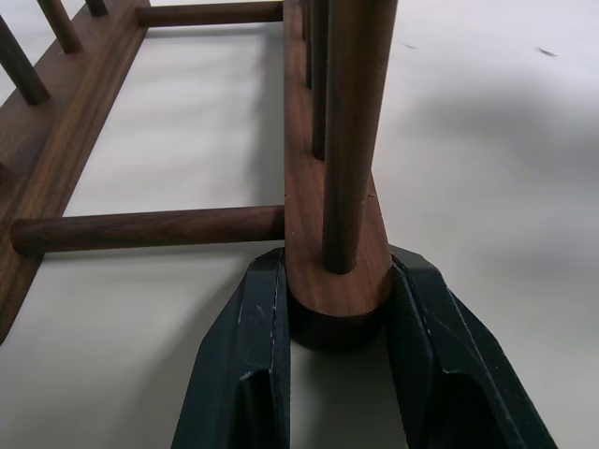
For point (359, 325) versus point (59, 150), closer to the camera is point (359, 325).
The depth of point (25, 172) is 11.3 cm.
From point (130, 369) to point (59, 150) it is 8.1 cm.
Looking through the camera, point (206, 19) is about 19.6 cm away.
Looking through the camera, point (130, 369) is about 9.0 cm away.
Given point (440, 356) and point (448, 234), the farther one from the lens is point (448, 234).
